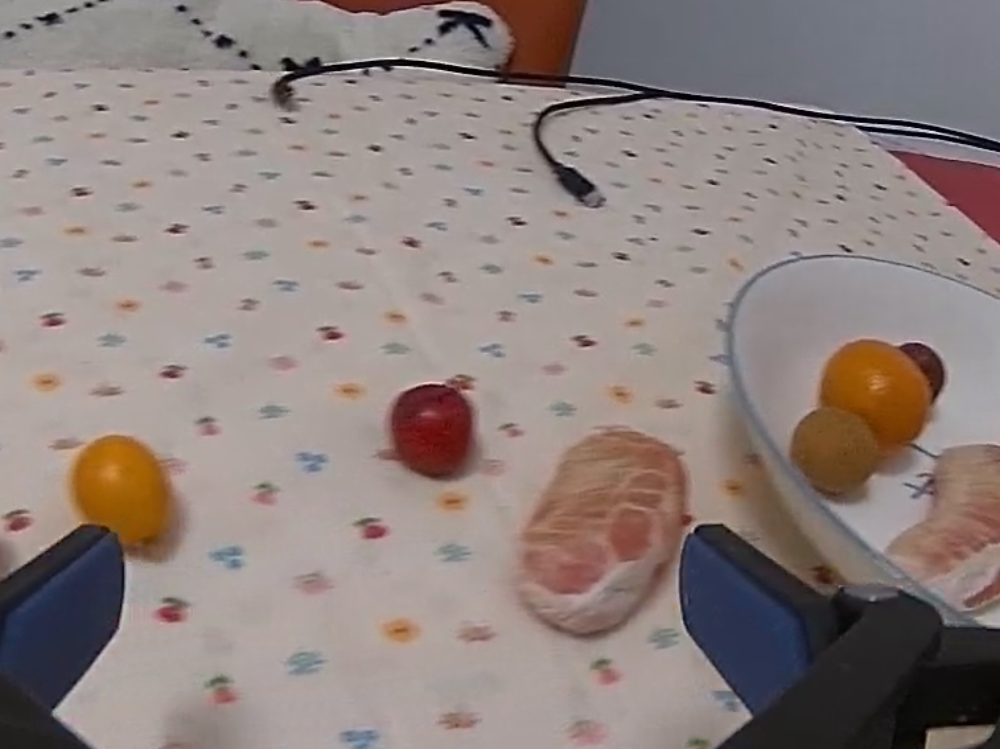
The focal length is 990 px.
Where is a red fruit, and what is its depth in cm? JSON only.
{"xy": [427, 422], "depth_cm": 26.5}
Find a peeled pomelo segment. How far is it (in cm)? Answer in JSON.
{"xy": [978, 546], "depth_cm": 24.5}
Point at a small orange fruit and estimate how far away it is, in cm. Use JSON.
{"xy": [867, 379], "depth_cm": 28.7}
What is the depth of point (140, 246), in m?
0.345
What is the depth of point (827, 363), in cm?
32.7
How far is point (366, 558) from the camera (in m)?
0.240
